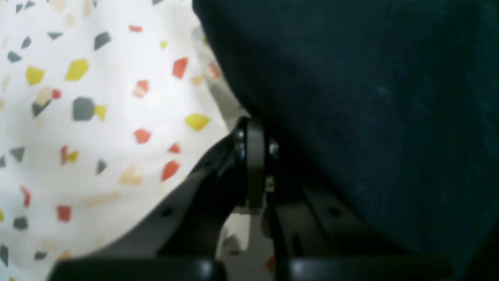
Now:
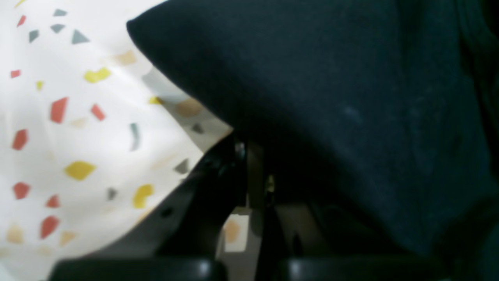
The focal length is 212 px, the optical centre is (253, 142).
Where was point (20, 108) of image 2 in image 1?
[146, 58]
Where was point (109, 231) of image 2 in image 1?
hidden
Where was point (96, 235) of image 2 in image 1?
hidden
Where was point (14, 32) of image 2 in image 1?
out of view
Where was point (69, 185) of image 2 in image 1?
[187, 131]
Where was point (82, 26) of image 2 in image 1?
out of view
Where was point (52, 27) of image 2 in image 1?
out of view
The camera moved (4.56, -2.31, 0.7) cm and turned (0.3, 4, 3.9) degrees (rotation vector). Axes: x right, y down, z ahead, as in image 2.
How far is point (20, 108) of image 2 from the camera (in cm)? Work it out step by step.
In image 1: (146, 58)
Lens distortion: too large to triangulate
Estimated depth ~ 10.0 cm
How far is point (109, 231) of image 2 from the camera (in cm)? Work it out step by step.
In image 1: hidden, so can't triangulate
Estimated depth ~ 9.9 cm
